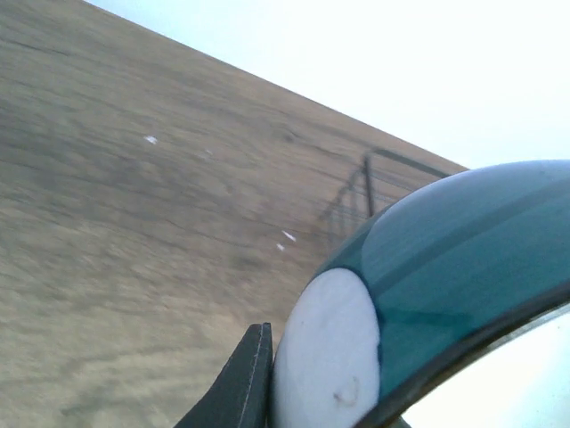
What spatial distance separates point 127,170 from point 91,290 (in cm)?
12.1

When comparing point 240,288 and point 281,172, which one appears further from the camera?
point 281,172

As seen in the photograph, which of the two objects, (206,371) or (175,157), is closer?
(206,371)

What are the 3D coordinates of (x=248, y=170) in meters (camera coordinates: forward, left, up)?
(0.417, 0.047, 0.055)

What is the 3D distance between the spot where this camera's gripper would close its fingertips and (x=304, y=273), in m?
0.301

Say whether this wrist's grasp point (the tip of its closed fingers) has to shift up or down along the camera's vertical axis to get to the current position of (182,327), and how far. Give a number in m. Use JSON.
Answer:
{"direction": "down", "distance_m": 0.063}

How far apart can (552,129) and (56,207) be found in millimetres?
705

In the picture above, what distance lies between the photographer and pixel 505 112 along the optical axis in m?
0.540

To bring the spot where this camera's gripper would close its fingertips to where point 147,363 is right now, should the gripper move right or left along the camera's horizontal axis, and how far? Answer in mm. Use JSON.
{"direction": "left", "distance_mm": 117}

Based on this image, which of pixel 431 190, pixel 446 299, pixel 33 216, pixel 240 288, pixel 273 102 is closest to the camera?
pixel 446 299

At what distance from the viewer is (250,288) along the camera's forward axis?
35.6cm

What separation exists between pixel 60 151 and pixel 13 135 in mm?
37

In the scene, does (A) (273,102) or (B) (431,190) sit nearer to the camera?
(B) (431,190)

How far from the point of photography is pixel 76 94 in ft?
1.150

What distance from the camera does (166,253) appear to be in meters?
0.329

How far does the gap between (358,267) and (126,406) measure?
0.273m

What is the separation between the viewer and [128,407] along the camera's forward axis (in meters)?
0.266

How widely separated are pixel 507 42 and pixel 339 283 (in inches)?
19.79

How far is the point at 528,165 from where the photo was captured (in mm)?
74

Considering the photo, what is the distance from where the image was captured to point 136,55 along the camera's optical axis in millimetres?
407

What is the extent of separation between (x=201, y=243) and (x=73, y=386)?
155 mm

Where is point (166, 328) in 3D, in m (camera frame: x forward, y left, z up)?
(0.302, 0.107, -0.097)

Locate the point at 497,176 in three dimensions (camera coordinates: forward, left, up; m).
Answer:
(0.073, -0.044, 0.009)

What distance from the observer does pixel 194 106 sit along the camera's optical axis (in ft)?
1.371

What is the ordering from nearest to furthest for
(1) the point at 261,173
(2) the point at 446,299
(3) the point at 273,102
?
(2) the point at 446,299, (1) the point at 261,173, (3) the point at 273,102

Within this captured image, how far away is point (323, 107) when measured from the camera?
53.7 cm

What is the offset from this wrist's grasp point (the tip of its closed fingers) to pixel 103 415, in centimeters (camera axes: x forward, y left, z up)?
(16.2, 13.8, -11.3)
